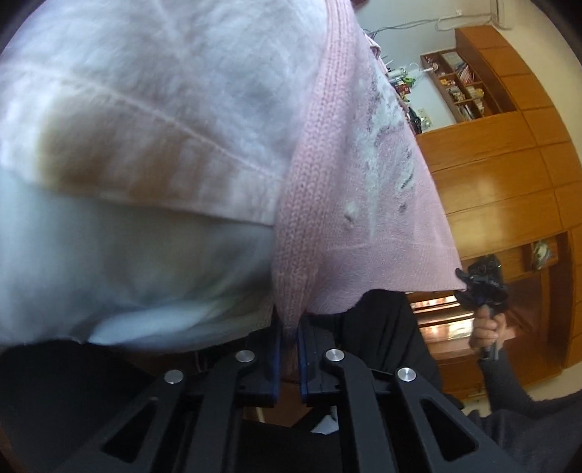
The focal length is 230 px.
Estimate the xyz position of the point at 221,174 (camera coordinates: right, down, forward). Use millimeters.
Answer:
(-23, -20, 72)

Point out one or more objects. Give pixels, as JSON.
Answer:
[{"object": "wooden cabinet wall", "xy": [507, 175]}, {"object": "pink knitted garment", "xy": [364, 205]}]

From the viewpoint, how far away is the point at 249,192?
0.257 feet

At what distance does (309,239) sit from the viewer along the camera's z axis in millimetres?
89

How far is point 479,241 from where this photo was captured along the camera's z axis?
142.4cm

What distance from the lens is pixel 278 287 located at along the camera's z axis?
0.305 feet

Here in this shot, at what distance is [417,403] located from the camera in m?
0.05

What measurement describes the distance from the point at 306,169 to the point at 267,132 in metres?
0.02

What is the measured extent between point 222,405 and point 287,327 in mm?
53

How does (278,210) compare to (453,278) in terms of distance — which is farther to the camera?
(453,278)

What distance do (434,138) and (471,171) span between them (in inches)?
17.39

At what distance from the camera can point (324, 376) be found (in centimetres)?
6.8

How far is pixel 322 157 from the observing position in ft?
0.28

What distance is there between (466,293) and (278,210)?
515mm

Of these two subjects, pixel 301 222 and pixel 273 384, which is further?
pixel 301 222

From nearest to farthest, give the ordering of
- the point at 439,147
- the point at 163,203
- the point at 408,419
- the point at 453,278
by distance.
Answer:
the point at 408,419
the point at 163,203
the point at 453,278
the point at 439,147

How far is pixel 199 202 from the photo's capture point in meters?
0.07

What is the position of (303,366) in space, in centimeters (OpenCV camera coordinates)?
(0.5, 4.6, 7.3)
